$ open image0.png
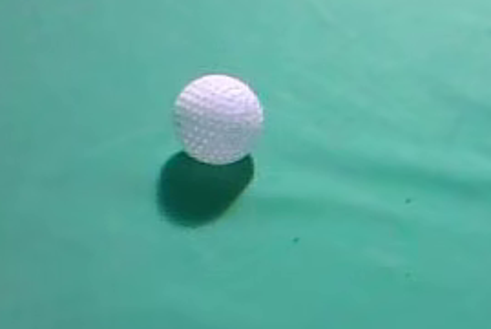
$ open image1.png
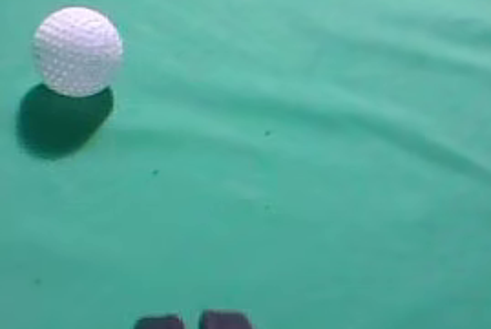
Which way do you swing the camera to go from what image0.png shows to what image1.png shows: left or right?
right
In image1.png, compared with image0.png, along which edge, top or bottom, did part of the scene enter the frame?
bottom
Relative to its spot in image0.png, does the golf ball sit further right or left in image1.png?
left
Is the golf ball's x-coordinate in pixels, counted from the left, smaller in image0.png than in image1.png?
no
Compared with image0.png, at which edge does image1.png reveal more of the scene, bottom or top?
bottom
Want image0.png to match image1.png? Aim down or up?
down
